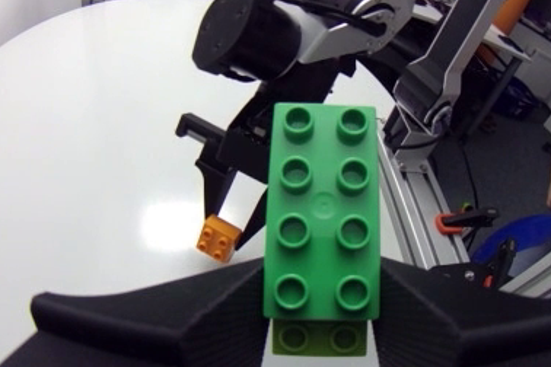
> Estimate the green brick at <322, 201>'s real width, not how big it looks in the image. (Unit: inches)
1.3 inches
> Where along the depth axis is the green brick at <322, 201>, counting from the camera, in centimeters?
9.4 centimeters
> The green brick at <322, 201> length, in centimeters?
6.4 centimeters
